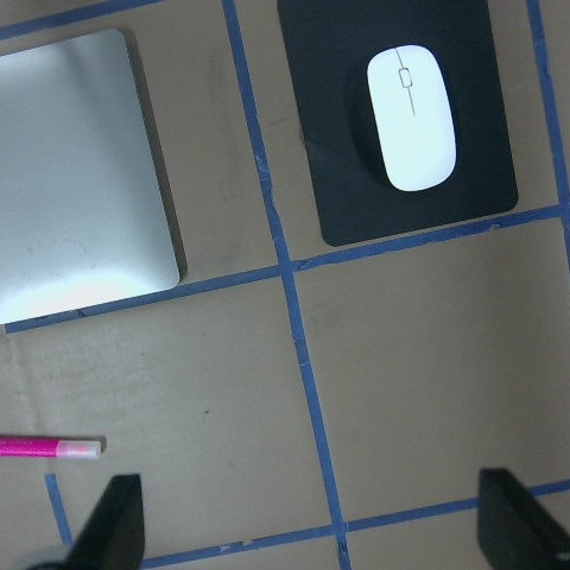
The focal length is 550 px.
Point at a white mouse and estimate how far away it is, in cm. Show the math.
Position in the image: (407, 89)
Opposite edges: (399, 46), (427, 187)
Span in the image = sqrt((427 - 399)^2 + (187 - 46)^2) = 144 px
True span ≈ 11.2 cm
Distance from the camera = focal length * true span / span in the image = 550 * 11.2 / 144 = 42.8 cm
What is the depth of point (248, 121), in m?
0.454
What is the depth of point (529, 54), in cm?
44.2
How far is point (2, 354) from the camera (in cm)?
48.4
